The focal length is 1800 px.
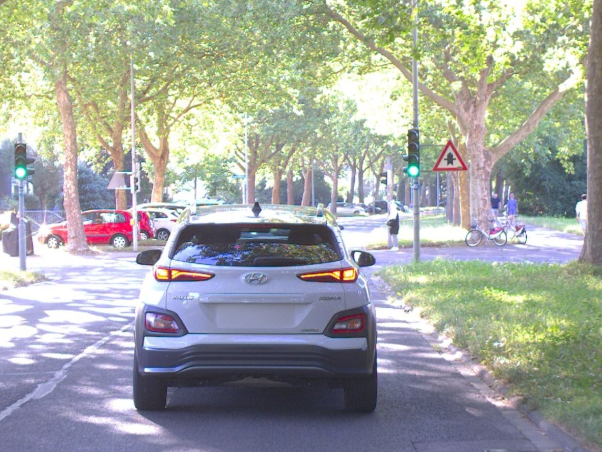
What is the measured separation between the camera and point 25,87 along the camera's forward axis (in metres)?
60.9

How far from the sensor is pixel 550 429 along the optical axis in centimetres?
1279

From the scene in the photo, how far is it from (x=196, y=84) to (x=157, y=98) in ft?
12.8

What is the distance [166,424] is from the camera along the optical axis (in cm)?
1277

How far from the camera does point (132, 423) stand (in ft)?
42.6

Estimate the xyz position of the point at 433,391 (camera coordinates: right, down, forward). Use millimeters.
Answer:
(1113, 1375, 15099)

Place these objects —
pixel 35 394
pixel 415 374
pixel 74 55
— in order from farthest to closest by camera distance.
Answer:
pixel 74 55 → pixel 415 374 → pixel 35 394

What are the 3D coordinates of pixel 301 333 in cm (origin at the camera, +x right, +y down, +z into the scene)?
(1, 76, 1277)

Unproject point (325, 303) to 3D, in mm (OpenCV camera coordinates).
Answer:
(175, 546, 12813)

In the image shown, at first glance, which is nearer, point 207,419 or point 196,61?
point 207,419

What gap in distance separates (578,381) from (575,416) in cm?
205

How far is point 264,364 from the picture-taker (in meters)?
12.7

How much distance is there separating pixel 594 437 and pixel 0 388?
6057 mm

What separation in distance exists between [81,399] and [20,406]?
58 cm

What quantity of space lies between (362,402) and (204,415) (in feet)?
4.00

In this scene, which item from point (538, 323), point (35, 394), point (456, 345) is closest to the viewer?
point (35, 394)

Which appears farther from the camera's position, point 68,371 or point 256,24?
point 256,24

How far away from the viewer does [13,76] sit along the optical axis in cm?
6260

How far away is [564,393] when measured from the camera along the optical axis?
13.5 meters

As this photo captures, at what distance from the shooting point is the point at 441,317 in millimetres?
23779

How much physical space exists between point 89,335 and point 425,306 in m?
6.68

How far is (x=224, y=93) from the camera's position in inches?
3126
